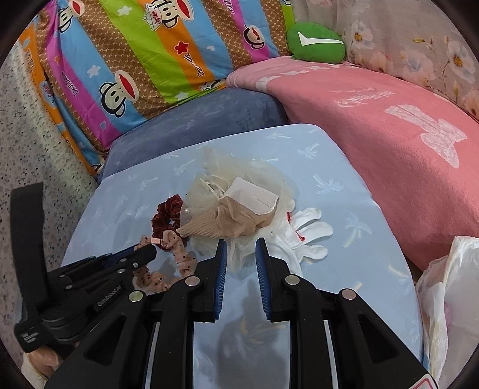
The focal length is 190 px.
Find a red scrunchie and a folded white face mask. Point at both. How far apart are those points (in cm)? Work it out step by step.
Red scrunchie: pixel (165, 217), depth ≈ 26.2 cm
Folded white face mask: pixel (254, 196), depth ≈ 20.6 cm
Gap across the image ≈ 13.3 cm
Depth gap = 26.2 - 20.6 = 5.6 cm
Straight-line distance = sqrt(gap across the image^2 + depth gap^2) = sqrt(13.3^2 + 5.6^2) = 14.4 cm
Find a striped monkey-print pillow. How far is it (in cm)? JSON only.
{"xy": [135, 60], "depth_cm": 53.2}
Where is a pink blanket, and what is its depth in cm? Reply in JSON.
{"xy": [389, 144], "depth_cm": 25.3}
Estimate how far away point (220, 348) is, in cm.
14.4
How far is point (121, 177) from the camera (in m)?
0.445
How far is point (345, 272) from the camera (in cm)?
16.7
